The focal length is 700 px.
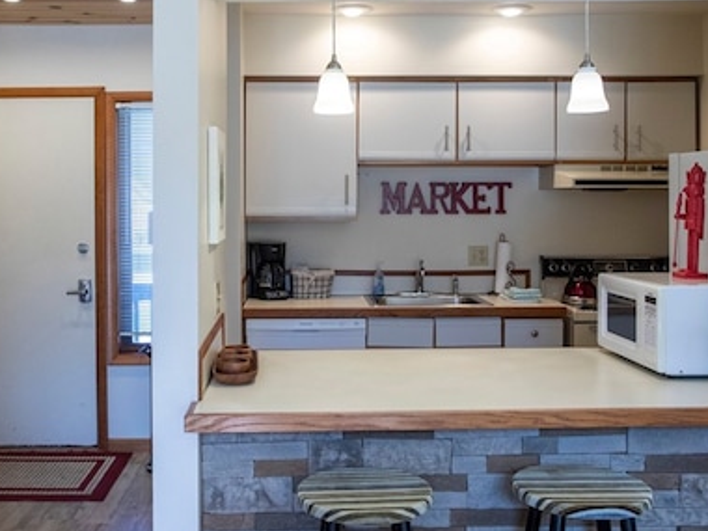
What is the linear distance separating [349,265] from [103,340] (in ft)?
4.80

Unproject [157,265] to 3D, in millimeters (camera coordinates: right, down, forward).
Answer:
(-538, 0, 1866)

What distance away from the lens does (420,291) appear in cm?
407

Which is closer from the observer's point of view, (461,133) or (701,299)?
(701,299)

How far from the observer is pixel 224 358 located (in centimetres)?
207

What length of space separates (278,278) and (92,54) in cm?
165

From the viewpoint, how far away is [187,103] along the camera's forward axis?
1.82 metres

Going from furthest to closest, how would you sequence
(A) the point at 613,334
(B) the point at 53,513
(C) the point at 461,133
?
(C) the point at 461,133 > (B) the point at 53,513 > (A) the point at 613,334

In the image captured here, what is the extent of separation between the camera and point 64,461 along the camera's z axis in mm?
3780

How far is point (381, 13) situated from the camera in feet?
12.0

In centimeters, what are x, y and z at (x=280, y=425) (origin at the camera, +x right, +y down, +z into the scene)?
(-19, 41, 181)

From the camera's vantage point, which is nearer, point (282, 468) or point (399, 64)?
point (282, 468)

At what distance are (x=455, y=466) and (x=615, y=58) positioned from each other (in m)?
2.68

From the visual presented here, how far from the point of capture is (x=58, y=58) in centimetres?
375

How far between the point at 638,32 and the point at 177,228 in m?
3.02

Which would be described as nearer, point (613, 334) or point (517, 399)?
point (517, 399)

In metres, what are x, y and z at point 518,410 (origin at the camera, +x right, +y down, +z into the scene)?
(0.43, 0.38, 1.89)

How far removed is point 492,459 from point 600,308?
85cm

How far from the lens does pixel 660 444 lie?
6.80ft

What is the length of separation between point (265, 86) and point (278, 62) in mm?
147

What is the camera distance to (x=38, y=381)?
12.8 ft

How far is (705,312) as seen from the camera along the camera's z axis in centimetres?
219

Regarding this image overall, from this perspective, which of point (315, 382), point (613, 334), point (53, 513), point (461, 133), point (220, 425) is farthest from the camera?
point (461, 133)
